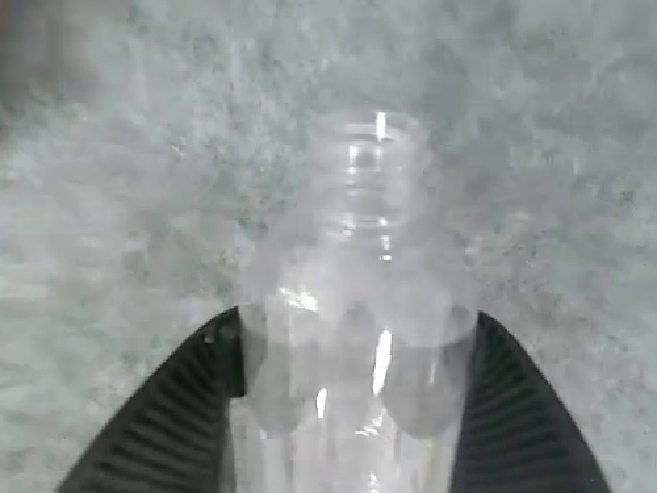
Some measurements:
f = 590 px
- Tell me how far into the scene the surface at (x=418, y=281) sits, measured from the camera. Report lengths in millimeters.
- 136mm
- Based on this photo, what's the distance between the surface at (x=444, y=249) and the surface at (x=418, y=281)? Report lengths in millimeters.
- 12mm
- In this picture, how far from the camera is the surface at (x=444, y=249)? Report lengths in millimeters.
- 141mm
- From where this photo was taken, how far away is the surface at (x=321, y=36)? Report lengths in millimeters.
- 129mm
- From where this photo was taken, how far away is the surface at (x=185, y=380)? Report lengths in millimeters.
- 109mm
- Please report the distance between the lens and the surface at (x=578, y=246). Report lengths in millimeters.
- 145mm
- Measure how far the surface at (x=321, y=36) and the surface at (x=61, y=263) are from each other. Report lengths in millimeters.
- 91mm
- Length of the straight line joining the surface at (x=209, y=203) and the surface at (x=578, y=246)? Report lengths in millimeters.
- 93mm
